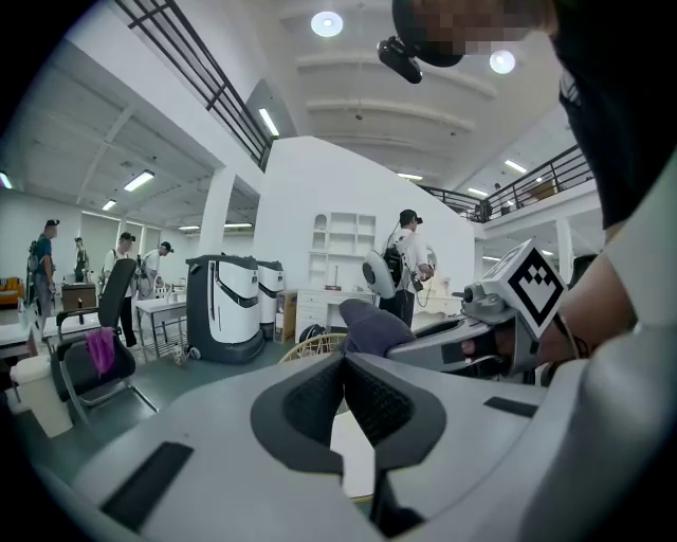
Camera-to-cloth at (373, 326) range? roughly 0.17 m
Kindly provide the distance between the cloth at (373, 326) and the surface at (385, 192). roughly 2.75 m
What is the depth value of the surface at (440, 271)? roughly 2.40 m
How much farther into the scene does the surface at (285, 148) lie than the surface at (219, 346)? roughly 1.40 m
Is the surface at (363, 148) in excess of 3 m from the lens? Yes or no? yes
Please determine how far apart the surface at (431, 249) and the surface at (363, 148) are. roughly 5.23 m
If you stretched a string from the surface at (440, 271) straight to the surface at (219, 346), how long would it be? roughly 3.11 m
I'd like to know which is nearer the camera: the surface at (443, 167) or the surface at (431, 249). the surface at (431, 249)
